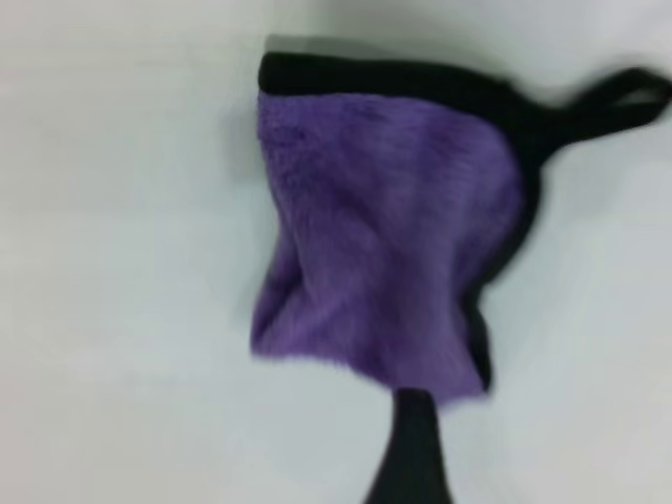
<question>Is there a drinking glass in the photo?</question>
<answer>No, there is no drinking glass in view.</answer>
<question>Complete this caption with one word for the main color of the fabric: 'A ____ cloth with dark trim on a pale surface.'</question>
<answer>Purple</answer>
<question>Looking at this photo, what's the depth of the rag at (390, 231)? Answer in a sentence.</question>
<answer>Relative to the camera, the rag at (390, 231) sits at a depth of 8.6 in.</answer>
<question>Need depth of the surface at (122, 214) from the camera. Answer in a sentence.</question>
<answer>The distance between the lens and the surface at (122, 214) is 8.7 in.</answer>
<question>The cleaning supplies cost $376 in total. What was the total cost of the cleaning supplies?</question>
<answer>$376</answer>
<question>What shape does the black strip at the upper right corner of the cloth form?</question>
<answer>A narrow loop</answer>
